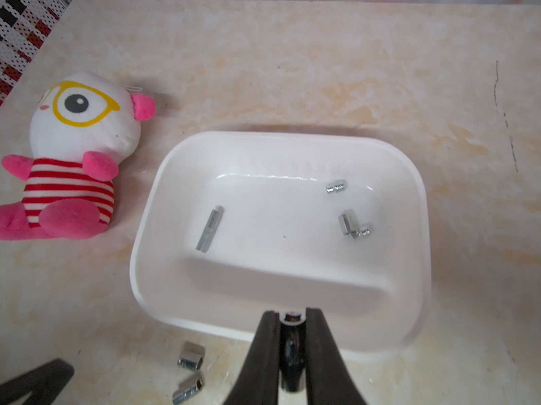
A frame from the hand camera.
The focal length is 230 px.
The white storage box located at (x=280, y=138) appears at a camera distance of 22.3 cm.
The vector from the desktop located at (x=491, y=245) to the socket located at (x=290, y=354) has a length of 25.3 cm.
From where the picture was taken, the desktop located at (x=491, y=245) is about 21.0 cm away.
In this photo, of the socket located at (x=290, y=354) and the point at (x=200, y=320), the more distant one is the point at (x=200, y=320).
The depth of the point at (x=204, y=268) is 26.5 cm.
